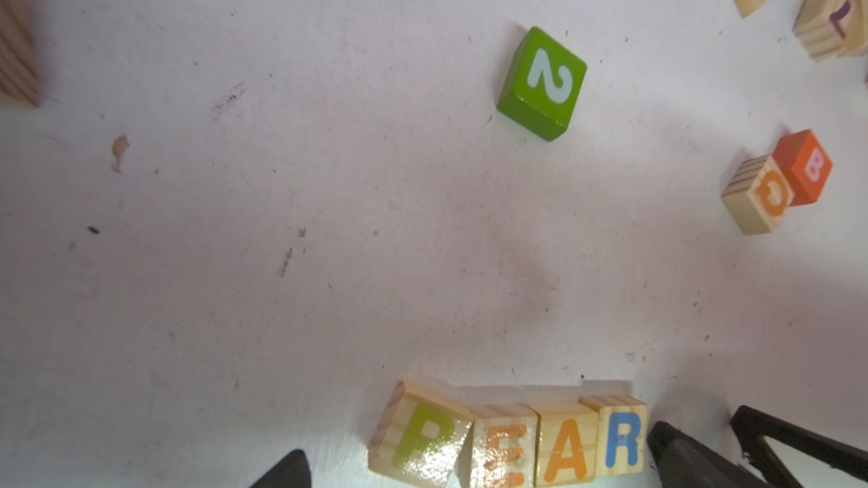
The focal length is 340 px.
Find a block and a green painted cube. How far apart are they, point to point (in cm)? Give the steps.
Block: pixel (425, 425), depth ≈ 12.6 cm
Green painted cube: pixel (539, 96), depth ≈ 13.8 cm
Offset in the image plane ≈ 12.9 cm
Depth offset = 13.8 - 12.6 = 1.2 cm
Distance = sqrt(offset in the image plane^2 + depth offset^2) = sqrt(12.9^2 + 1.2^2) = 13.0 cm
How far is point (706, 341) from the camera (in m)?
0.192
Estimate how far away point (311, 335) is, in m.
0.125
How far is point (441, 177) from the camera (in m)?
0.140
